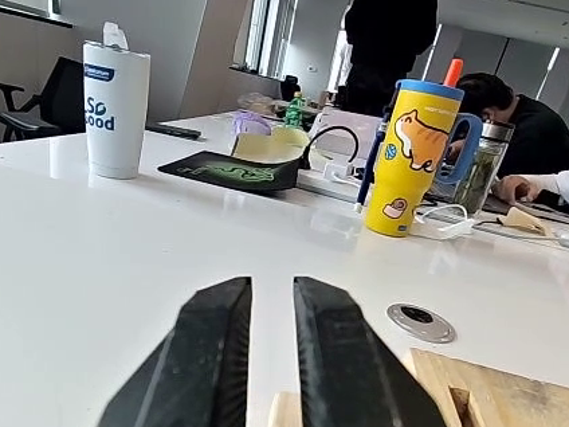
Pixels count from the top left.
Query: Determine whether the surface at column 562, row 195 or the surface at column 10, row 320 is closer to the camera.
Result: The surface at column 10, row 320.
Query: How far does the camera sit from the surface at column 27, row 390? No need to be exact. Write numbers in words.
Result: Nineteen centimetres.
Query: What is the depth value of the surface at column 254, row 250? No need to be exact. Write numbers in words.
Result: Forty-four centimetres.
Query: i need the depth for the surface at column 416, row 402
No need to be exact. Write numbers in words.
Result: Six centimetres.
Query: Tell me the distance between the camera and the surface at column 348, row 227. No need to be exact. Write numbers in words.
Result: Sixty centimetres.
